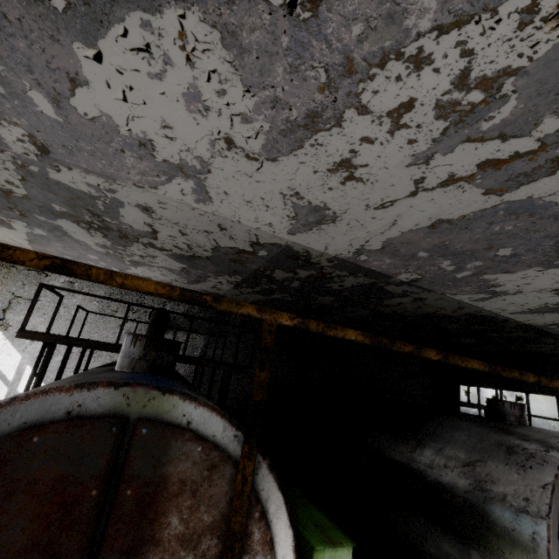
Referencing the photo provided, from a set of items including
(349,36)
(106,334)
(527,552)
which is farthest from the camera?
(106,334)

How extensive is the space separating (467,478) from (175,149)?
7790 mm

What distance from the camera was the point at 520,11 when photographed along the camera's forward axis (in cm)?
214

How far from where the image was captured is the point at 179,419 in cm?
249

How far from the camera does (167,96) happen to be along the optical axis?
3354 millimetres

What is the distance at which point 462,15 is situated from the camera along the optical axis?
222 cm

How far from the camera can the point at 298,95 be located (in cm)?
308

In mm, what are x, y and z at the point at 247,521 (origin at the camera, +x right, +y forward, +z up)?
(-284, 2494, -2163)

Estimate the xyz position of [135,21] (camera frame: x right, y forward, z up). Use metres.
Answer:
(-1.35, 2.63, 2.43)

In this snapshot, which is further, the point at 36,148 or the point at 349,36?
the point at 36,148

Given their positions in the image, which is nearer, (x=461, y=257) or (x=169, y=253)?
(x=461, y=257)

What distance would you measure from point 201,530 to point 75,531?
0.92m

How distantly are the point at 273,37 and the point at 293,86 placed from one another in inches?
18.9

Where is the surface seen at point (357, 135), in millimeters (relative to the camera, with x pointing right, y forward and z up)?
(966, 3455, 1776)

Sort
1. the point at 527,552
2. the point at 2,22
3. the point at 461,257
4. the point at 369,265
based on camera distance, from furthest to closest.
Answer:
the point at 369,265
the point at 461,257
the point at 527,552
the point at 2,22

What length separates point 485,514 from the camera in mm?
4824

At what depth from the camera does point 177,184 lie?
16.7 feet

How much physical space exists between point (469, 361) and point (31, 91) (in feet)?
21.7

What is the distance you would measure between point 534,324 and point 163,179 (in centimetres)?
1239

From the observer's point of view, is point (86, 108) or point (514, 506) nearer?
point (86, 108)

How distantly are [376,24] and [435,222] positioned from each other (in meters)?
3.41

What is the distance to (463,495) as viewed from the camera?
17.1 ft

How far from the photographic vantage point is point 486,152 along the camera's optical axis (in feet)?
11.1
